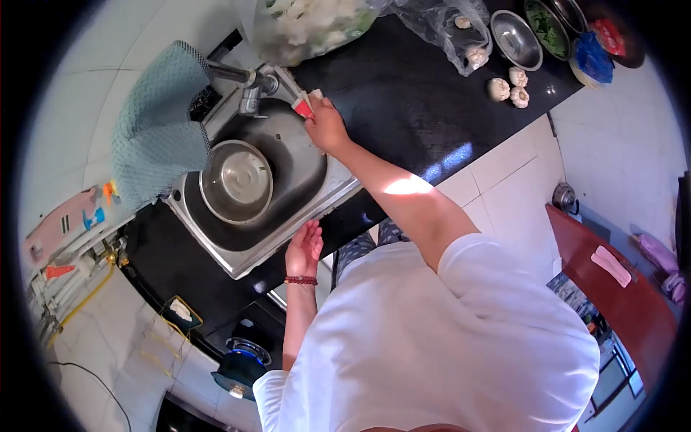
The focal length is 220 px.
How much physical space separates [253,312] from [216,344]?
433 mm

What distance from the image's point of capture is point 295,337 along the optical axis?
38.9 cm

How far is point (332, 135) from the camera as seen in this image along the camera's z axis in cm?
36.3

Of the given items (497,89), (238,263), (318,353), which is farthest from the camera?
(238,263)

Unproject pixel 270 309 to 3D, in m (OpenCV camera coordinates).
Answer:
(-0.307, 0.294, 0.710)

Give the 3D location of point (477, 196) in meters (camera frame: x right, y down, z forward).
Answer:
(0.796, -0.206, 1.294)

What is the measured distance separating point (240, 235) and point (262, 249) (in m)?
0.171

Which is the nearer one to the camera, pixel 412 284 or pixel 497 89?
pixel 412 284

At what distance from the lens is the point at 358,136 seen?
0.495m

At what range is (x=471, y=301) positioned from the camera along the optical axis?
0.180 metres

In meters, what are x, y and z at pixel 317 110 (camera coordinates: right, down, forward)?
(-0.076, -0.224, 0.378)

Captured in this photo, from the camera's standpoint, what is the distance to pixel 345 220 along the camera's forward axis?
1.836ft

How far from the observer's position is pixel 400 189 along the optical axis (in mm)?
316

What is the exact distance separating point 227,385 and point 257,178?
2.736 ft

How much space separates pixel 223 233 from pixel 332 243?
422mm

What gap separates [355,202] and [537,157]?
1500mm

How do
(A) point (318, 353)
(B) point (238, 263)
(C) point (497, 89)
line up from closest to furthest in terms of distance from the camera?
1. (A) point (318, 353)
2. (C) point (497, 89)
3. (B) point (238, 263)

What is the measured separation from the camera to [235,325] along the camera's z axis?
0.789m

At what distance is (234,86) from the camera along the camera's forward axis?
388 millimetres

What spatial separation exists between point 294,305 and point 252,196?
1.250 ft

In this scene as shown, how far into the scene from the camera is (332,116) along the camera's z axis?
37.4 cm
